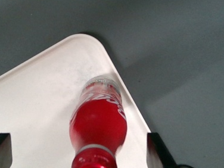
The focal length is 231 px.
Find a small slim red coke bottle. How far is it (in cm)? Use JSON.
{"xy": [98, 148], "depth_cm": 14.4}
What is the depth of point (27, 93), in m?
0.31
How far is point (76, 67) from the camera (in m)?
0.30
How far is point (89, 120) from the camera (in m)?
0.18
